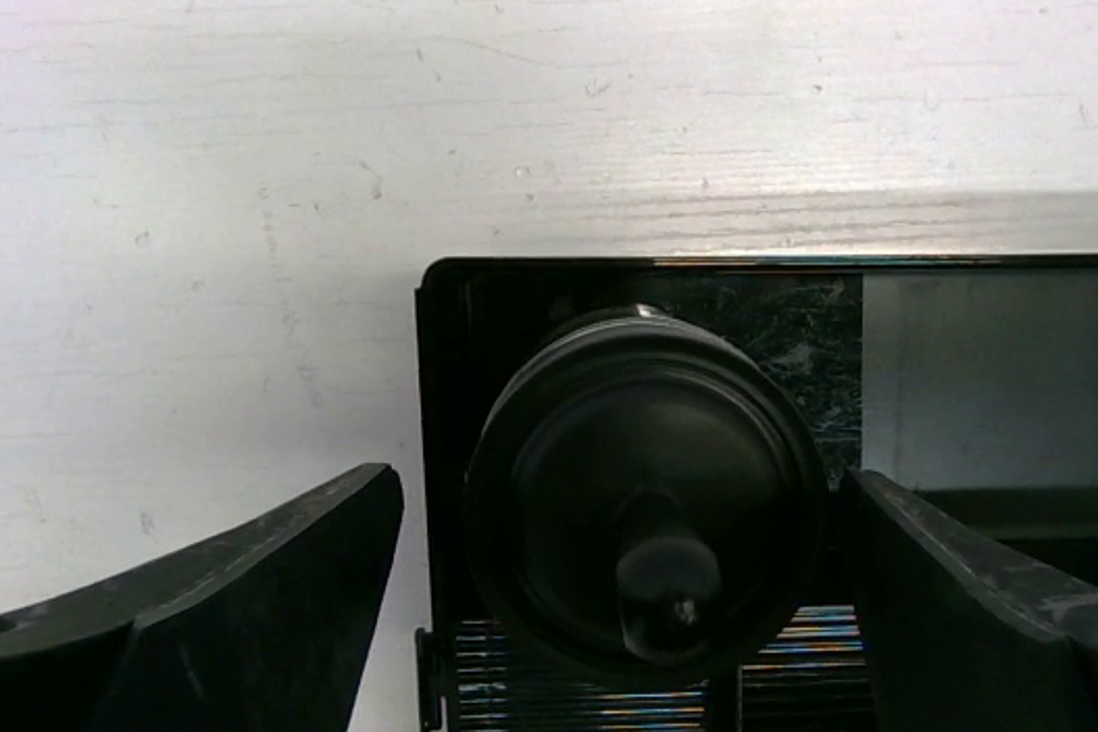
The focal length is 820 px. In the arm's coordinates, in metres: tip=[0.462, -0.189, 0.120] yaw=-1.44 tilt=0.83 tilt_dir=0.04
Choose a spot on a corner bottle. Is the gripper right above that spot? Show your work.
Corner bottle: at (644, 534)
Spot straight below the gripper: (615, 485)
Error right in the picture ≈ 0.003 m
Error up in the picture ≈ 0.000 m
Picture right, in the arm's axes = (cos(yaw), sin(yaw)) = (cos(-1.44), sin(-1.44)) = (0.130, -0.991)
Picture up, in the arm's axes = (-sin(yaw), cos(yaw)) = (0.991, 0.130)
Move = error right × picture right + error up × picture up = 0.003 × (0.130, -0.991) + 0.000 × (0.991, 0.130) = (0.000, -0.003) m
Goal = tip + move = (0.462, -0.189) + (0.000, -0.003) = (0.462, -0.192) m
Distance to move = √(0.000² + (-0.003)²) = 0.003 m
Lined up (within 0.02 m)? 0.003 < 0.02, so yes
